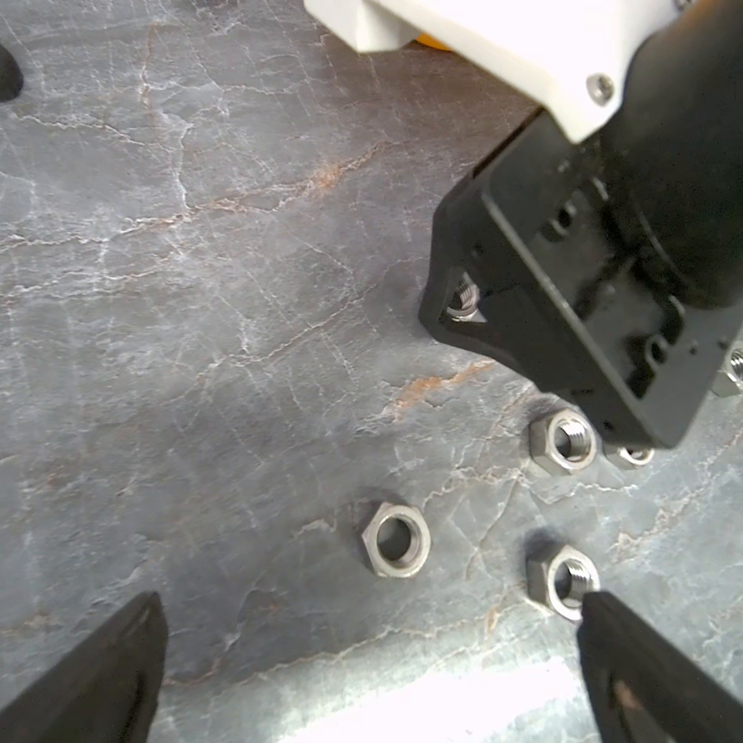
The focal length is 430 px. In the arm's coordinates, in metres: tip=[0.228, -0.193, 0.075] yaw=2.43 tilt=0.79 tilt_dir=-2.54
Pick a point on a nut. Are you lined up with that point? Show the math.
Nut: pixel (397, 545)
Where the gripper would land, going straight down: (324, 573)
Error right in the picture ~ 0.028 m
Error up in the picture ~ 0.008 m
Picture right, in the arm's axes = (cos(yaw), sin(yaw)) = (cos(2.43), sin(2.43)) = (-0.757, 0.653)
Picture up, in the arm's axes = (-sin(yaw), cos(yaw)) = (-0.653, -0.757)
Move = error right * picture right + error up * picture up = 0.028 * (-0.757, 0.653) + 0.008 * (-0.653, -0.757) = (-0.026, 0.012) m
Goal = tip + move = (0.228, -0.193) + (-0.026, 0.012) = (0.202, -0.181) m
Length of the move = sqrt((-0.026)**2 + 0.012**2) = 0.029 m
Lined up (within 0.02 m)? 0.029 >= 0.02, so no
